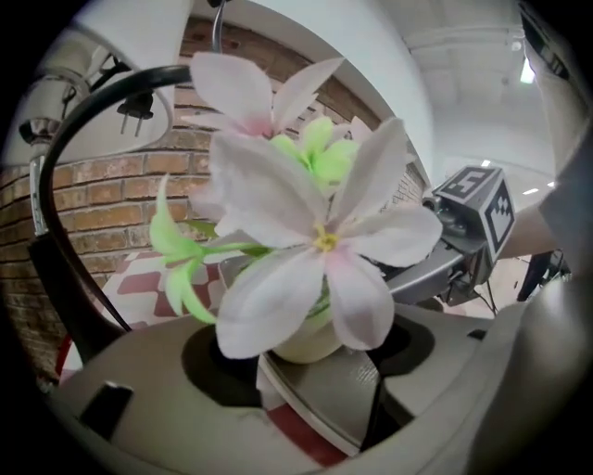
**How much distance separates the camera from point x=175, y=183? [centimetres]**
25.7 cm or so.

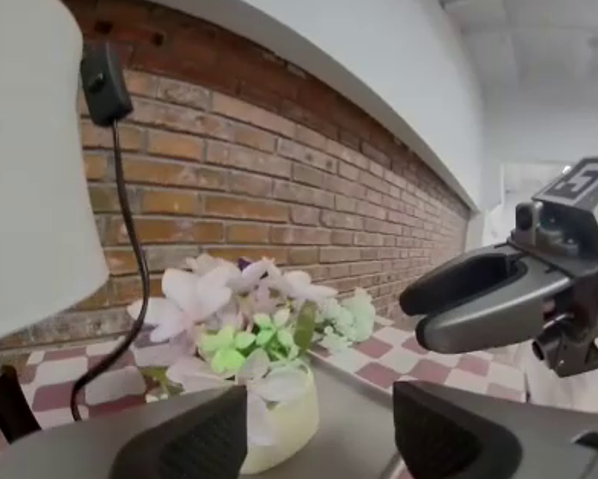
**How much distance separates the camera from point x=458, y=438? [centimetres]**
3.9 cm or so.

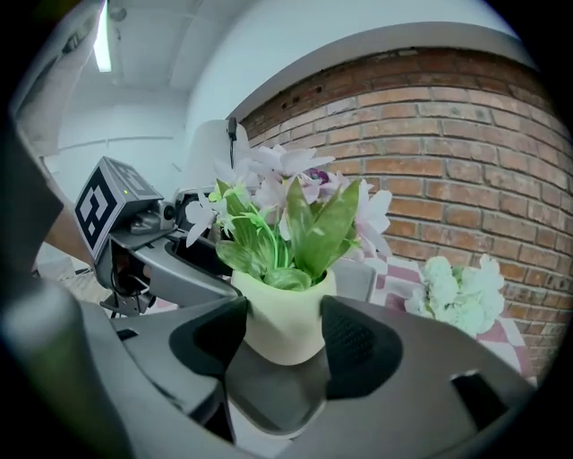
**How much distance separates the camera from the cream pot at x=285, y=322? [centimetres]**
8.1 cm or so.

